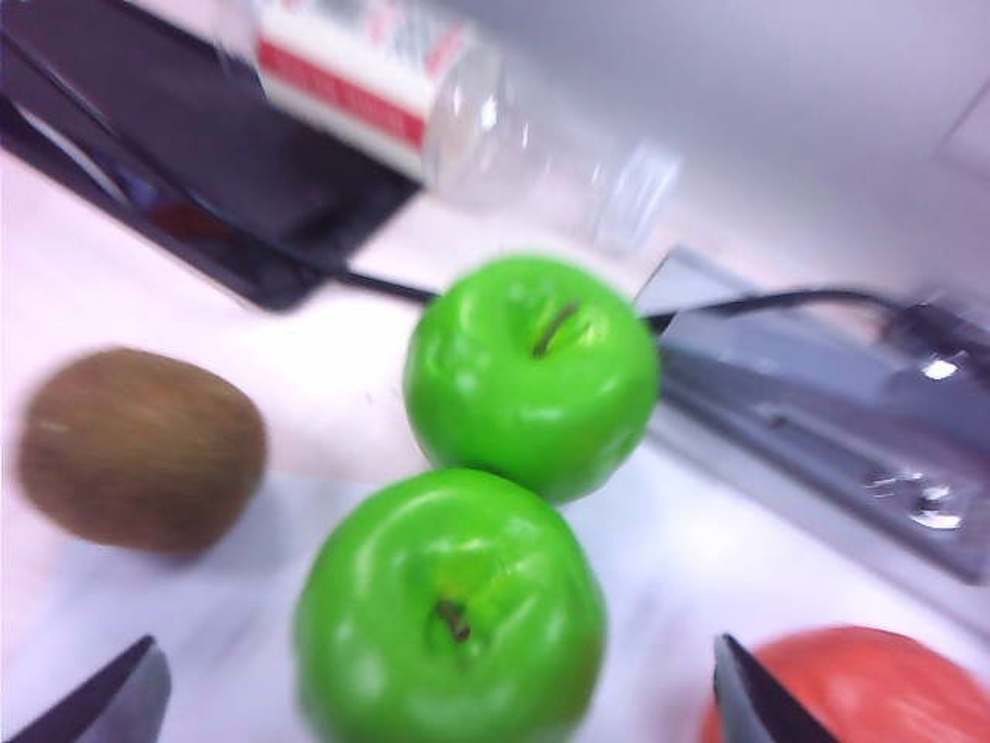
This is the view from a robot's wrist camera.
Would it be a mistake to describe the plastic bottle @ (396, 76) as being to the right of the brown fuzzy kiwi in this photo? No
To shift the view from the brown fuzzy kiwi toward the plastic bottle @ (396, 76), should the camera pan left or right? Right
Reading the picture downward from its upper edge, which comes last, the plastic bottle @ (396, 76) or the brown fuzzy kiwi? The brown fuzzy kiwi
